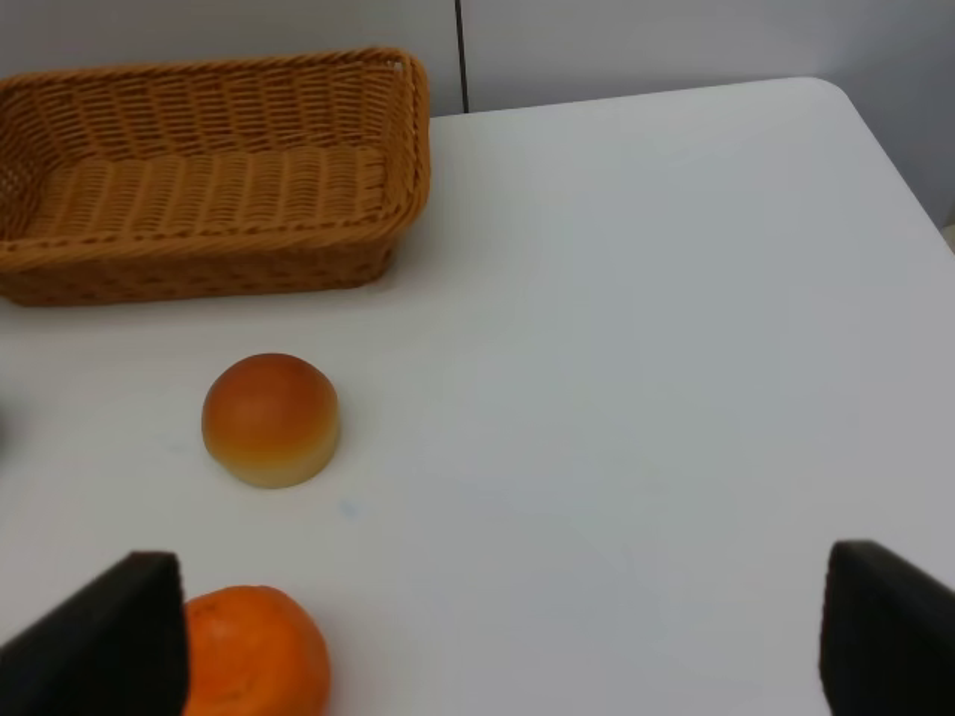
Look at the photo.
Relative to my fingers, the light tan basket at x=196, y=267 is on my left.
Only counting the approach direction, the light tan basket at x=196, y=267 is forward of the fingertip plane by 39.6 centimetres.
